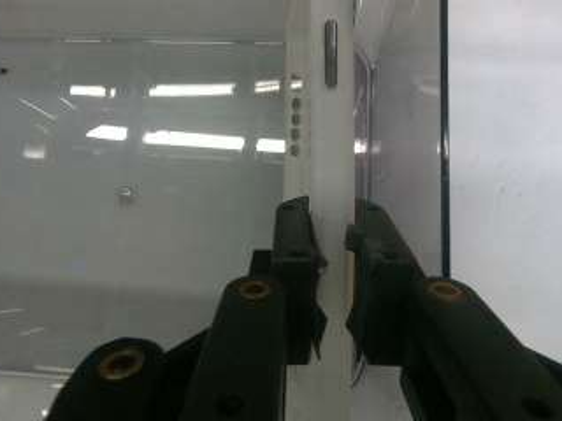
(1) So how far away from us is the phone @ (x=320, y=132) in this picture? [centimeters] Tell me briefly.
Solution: Relative to the camera, the phone @ (x=320, y=132) sits at a depth of 9.2 cm.
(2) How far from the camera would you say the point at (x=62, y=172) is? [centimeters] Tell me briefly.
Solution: From where the picture was taken, the point at (x=62, y=172) is about 18.8 cm away.
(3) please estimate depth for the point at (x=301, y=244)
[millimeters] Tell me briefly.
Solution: From where the picture was taken, the point at (x=301, y=244) is about 83 mm away.
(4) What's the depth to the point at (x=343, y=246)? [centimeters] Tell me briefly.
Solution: From the lens, the point at (x=343, y=246) is about 9.1 cm away.
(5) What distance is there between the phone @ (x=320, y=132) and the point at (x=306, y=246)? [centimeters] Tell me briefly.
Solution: The distance separating the phone @ (x=320, y=132) and the point at (x=306, y=246) is roughly 2.9 cm.
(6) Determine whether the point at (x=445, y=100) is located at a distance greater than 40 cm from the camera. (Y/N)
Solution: N.
